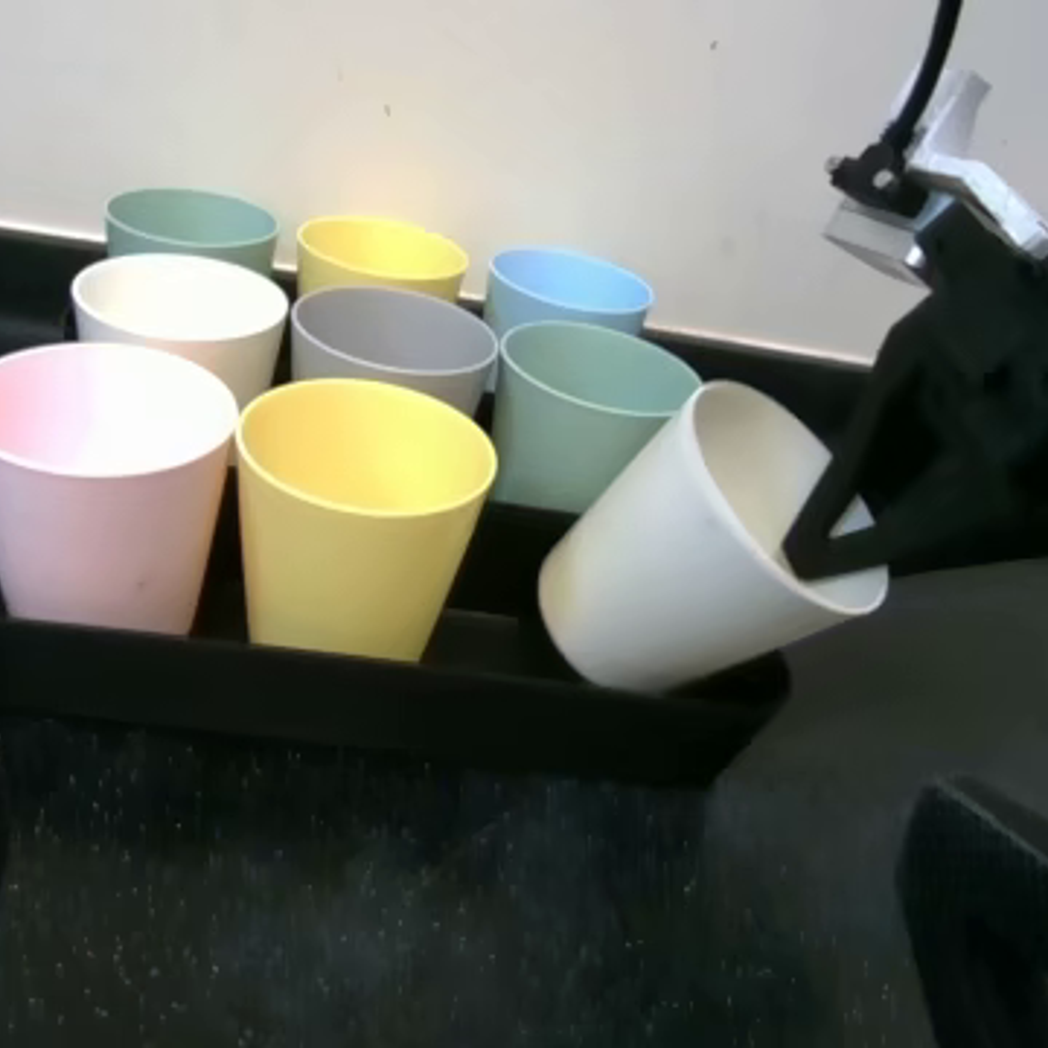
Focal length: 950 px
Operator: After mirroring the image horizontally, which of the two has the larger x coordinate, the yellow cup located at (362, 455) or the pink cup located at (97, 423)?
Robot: the pink cup
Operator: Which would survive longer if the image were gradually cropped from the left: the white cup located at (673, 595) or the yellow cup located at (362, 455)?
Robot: the white cup
